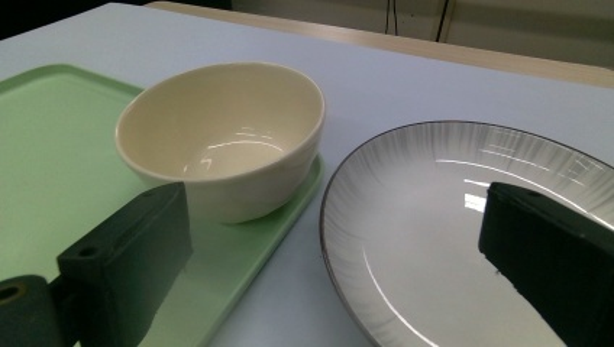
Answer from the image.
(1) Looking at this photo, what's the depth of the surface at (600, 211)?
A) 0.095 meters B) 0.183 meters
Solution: B
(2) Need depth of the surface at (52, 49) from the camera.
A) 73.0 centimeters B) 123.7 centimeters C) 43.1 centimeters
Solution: C
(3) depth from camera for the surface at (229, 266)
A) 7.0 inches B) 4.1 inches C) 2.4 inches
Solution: A
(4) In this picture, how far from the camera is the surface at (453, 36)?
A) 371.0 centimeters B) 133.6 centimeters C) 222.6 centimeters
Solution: B
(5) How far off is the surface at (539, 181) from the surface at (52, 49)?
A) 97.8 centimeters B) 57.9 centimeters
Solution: B
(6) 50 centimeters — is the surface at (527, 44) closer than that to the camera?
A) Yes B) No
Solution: B
